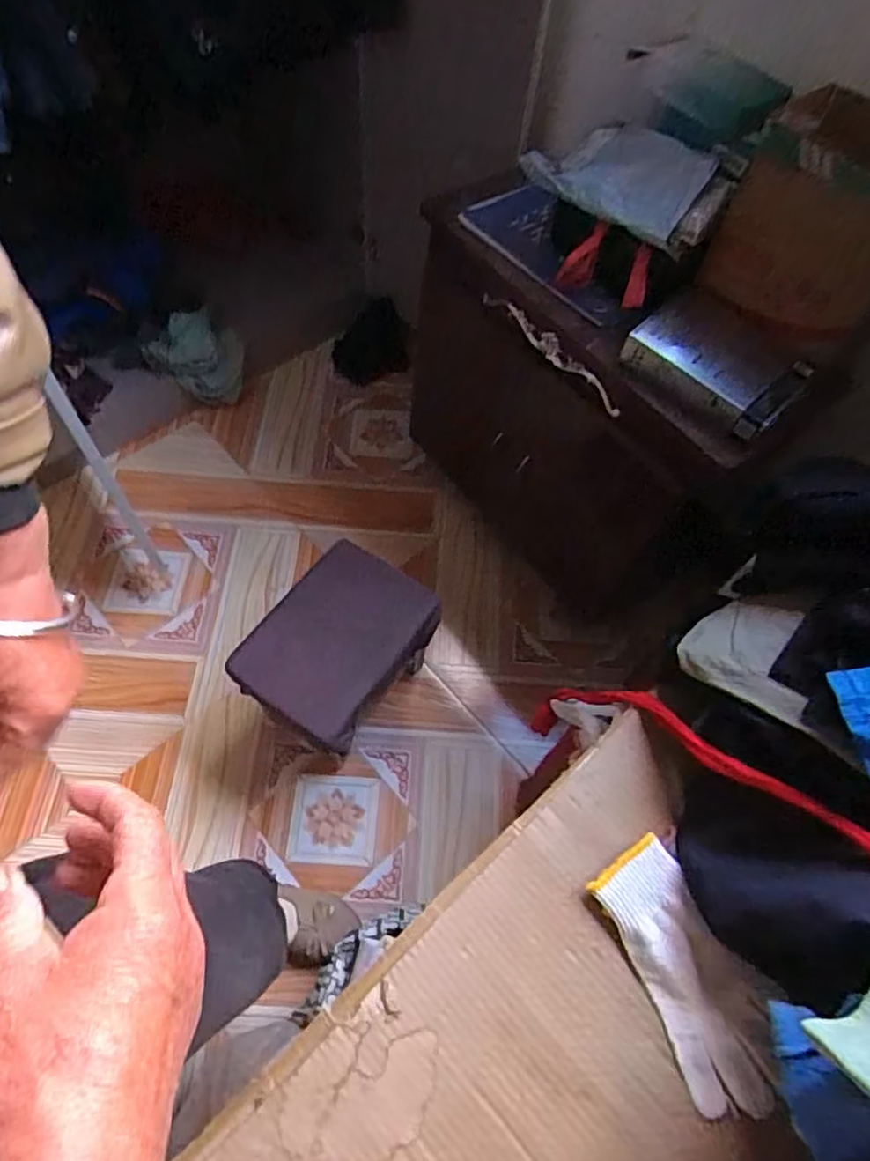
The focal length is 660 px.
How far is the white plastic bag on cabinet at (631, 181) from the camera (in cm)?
82.6
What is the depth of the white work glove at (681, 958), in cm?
57.5
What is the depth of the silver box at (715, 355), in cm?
79.5
